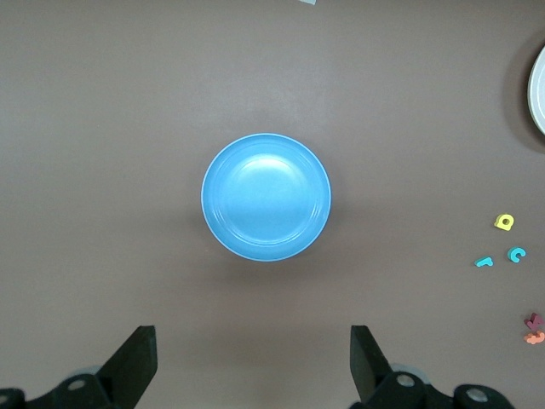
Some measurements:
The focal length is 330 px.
> Teleop check: in the wrist view, should I jog up or down to line up with the blue plate near (266,195), and how far? Tell me briefly.
Move 51 millimeters up.
> Along the gripper's forward direction, how far do the fingertips have left to the blue plate near (266,195)? Tell me briefly.
Something like 362 millimeters.
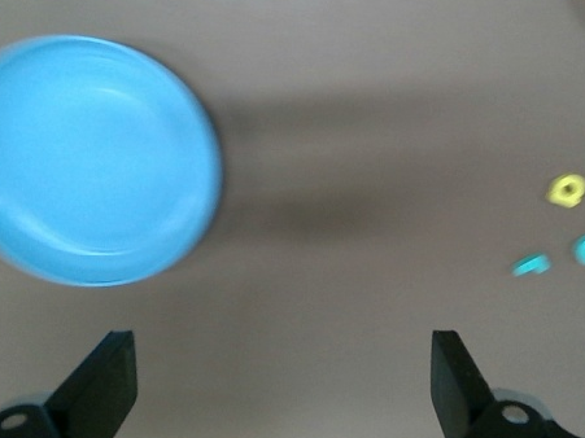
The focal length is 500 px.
> Teleop check: in the wrist view, should I jog up or down to line up with the blue plate near (81,153), and how far? Tell me briefly.
Move 41 millimeters up.
> Along the gripper's forward direction, how far do the fingertips have left to the blue plate near (81,153)? Tell me briefly.
Something like 235 millimeters.
